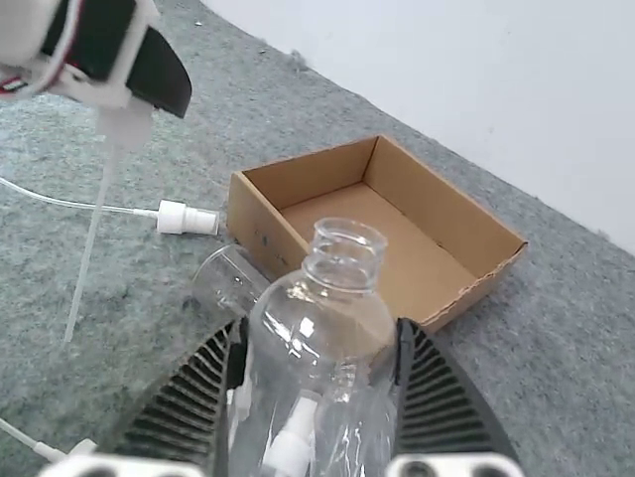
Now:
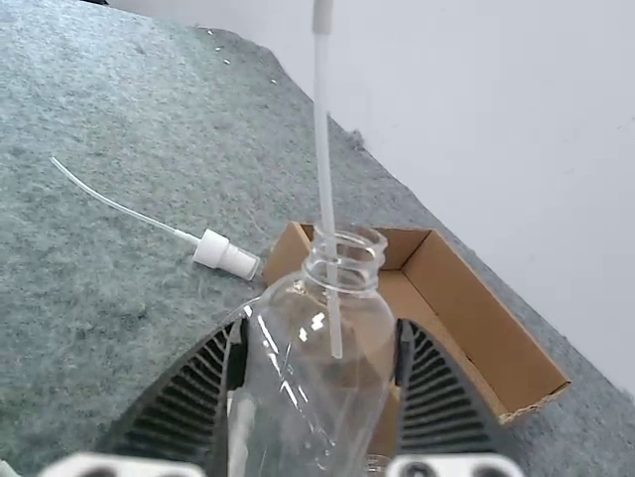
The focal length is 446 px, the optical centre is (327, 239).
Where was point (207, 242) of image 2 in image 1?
[165, 213]
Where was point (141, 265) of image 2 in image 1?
[112, 251]
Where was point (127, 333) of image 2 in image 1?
[116, 313]
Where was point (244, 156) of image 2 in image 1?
[186, 115]
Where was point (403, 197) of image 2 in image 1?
[356, 107]
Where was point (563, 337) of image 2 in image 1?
[534, 198]
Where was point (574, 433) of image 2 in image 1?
[550, 284]
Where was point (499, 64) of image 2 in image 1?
out of view
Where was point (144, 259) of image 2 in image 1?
[114, 245]
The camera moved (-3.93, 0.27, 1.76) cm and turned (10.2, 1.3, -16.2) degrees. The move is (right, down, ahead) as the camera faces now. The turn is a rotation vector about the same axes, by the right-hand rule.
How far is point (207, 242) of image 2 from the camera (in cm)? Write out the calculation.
Same point in image 1: (165, 213)
Lens distortion: small
With the camera's turn undone = (165, 213) rotated by (-10.2, -1.3, 16.2) degrees = (157, 246)
Parallax in x = 157 - 207 = -50 px
Pixels from centre = 157 - 327 = -170 px
Depth = (focal length * move right - pixels from centre * move ahead) / parallax = (446 * (-3.93) - (-170) * 1.76) / (-50) = (-1752.78 - (-299.2)) / (-50) = -1453.58 / (-50) = 29.1 cm
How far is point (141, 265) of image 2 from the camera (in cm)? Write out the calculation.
Same point in image 1: (112, 251)
Lens distortion: small
With the camera's turn undone = (112, 251) rotated by (-10.2, -1.3, 16.2) degrees = (92, 267)
Parallax in x = 92 - 141 = -49 px
Pixels from centre = 92 - 327 = -235 px
Depth = (focal length * move right - pixels from centre * move ahead) / parallax = (446 * (-3.93) - (-235) * 1.76) / (-49) = (-1752.78 - (-413.6)) / (-49) = -1339.18 / (-49) = 27.3 cm
